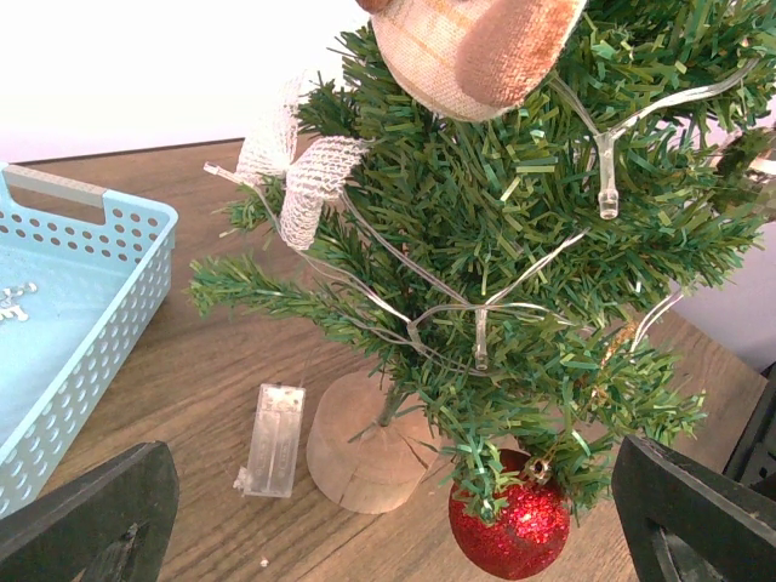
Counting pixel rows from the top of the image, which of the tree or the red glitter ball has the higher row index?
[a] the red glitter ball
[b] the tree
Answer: a
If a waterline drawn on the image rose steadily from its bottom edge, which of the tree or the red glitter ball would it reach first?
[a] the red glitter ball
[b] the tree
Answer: a
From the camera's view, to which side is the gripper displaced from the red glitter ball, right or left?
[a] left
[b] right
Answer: a
